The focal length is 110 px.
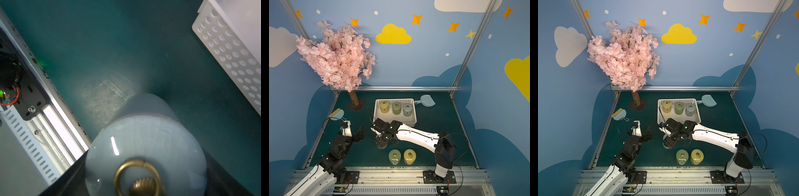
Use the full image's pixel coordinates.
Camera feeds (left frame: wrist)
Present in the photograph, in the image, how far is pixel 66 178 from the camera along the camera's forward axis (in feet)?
0.250

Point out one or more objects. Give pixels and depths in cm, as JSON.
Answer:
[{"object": "white basket", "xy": [246, 67], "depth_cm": 13.8}, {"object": "pale blue tea canister", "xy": [144, 144], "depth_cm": 6.5}]

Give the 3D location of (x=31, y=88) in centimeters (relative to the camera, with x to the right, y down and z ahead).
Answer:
(-20.6, -2.0, 25.0)

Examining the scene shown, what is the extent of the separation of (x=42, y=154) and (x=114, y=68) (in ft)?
0.796

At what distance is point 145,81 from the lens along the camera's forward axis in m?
0.216

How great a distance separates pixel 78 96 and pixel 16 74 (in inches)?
4.97

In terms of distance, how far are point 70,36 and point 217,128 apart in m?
0.343

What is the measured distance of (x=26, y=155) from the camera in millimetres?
279

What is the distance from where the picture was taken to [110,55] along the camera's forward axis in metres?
0.224

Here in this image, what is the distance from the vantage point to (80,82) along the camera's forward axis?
9.52 inches

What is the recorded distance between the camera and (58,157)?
264 mm

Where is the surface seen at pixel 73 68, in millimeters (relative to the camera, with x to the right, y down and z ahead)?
(-119, -58, 242)

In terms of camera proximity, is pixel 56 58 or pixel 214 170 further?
pixel 56 58

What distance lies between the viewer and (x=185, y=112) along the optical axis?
0.681 feet

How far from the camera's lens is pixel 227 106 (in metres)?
0.192

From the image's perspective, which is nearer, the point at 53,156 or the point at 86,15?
the point at 86,15

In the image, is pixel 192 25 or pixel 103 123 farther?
pixel 103 123

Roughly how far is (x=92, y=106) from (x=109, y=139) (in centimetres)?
18.4
